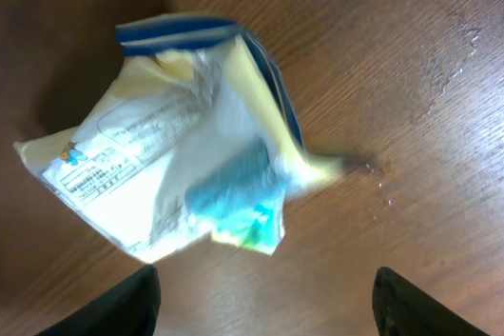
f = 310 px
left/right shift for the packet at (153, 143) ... Left: 6.0 centimetres
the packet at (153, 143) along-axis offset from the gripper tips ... 8.5 centimetres
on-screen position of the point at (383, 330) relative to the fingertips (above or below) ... Below
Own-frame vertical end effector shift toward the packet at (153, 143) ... Up
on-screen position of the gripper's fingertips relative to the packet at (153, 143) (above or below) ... Below
